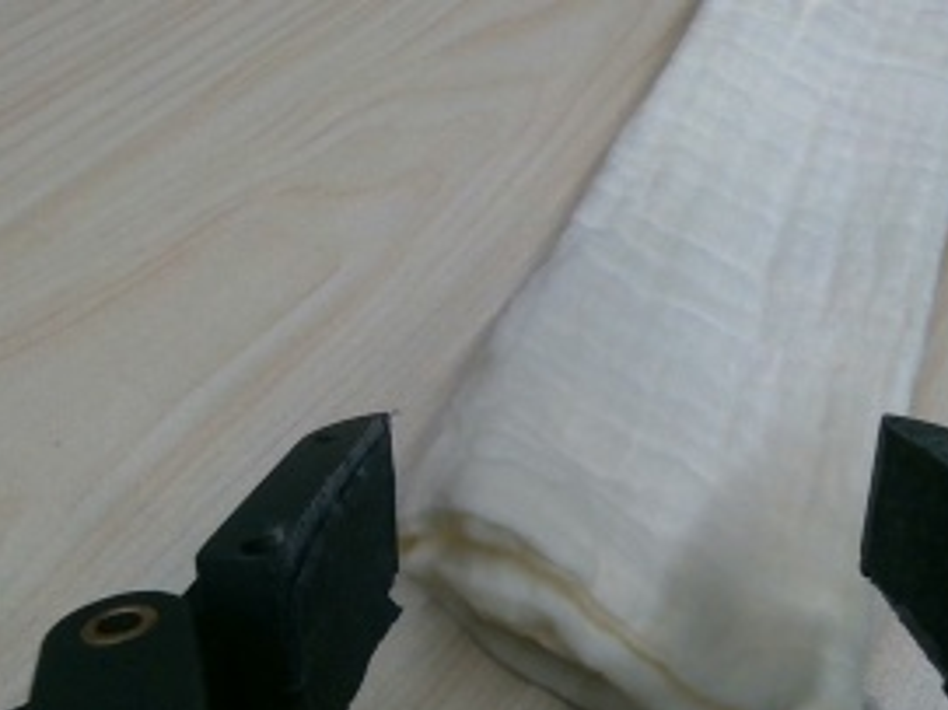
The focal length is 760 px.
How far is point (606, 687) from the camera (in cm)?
12.6
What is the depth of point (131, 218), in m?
0.160
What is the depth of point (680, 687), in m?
0.127
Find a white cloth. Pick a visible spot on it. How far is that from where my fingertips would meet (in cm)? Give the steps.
Where the fingertips would meet: pixel (631, 470), depth ≈ 11.4 cm
White cloth: pixel (634, 498), depth ≈ 14.1 cm
Ahead = object depth - fingertip depth = 14.1 - 11.4 = 2.7 cm
Right of the fingertips ≈ 0.3 cm
Down from the fingertips ≈ 0.7 cm
Total distance = √(ahead² + right² + down²) = √(2.7² + 0.3² + 0.7²) = 2.8 cm
